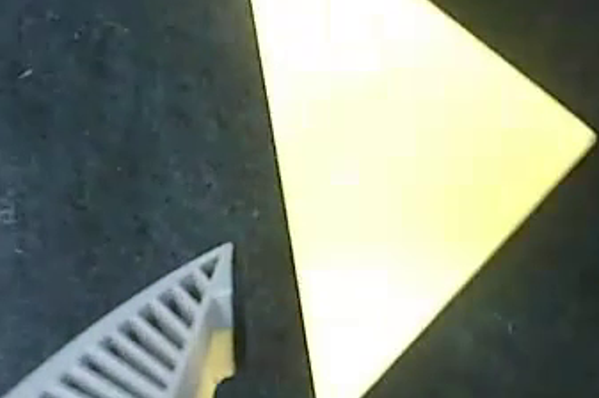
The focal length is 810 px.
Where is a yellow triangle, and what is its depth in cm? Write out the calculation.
Location: (383, 176)
Edges: (275, 141), (550, 96)
Apparent size = sqrt((550 - 275)^2 + (141 - 96)^2) = 279 px
Actual size: about 4.3 cm
Distance = focal length * actual size / apparent size = 810 * 4.3 / 279 = 12.5 cm
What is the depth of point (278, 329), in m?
0.14
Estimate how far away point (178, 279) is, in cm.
11.5
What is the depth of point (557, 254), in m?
0.14
